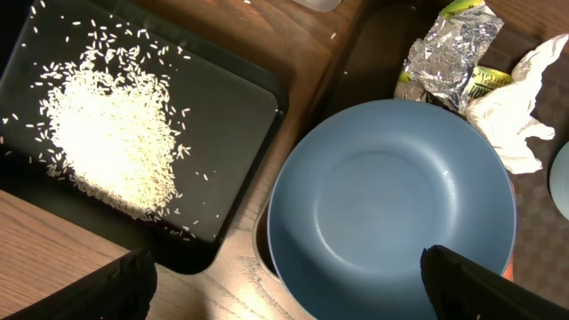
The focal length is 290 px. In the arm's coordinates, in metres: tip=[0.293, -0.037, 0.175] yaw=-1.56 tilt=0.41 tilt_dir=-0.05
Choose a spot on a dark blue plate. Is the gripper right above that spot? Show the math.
Dark blue plate: pixel (394, 187)
Spot straight below the gripper: (280, 194)
Gap right in the image ≈ 0.109 m
Gap up in the image ≈ 0.002 m
Image right, in the arm's axes = (cos(yaw), sin(yaw)) = (cos(-1.56), sin(-1.56)) = (0.011, -1.000)
Image up, in the arm's axes = (-sin(yaw), cos(yaw)) = (1.000, 0.011)
Move = gap right × image right + gap up × image up = 0.109 × (0.011, -1.000) + 0.002 × (1.000, 0.011) = (0.003, -0.109) m
New position = tip + move = (0.293, -0.037) + (0.003, -0.109) = (0.296, -0.146) m
Length of the move = √(0.003² + (-0.109)²) = 0.109 m
Lined up (within 0.02 m)? 0.109 ≥ 0.02, so no
